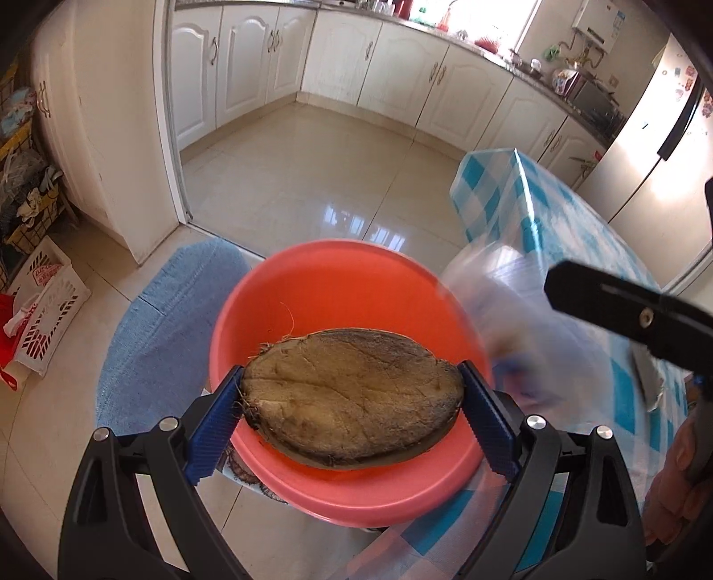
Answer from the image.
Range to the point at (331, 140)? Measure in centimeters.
about 132.4 cm
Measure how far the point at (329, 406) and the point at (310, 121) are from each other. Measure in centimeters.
about 172.3 cm
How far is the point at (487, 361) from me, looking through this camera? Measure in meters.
about 0.197 m
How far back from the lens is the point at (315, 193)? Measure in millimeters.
about 1051 mm
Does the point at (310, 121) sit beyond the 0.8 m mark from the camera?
yes
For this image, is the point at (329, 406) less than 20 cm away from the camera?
yes
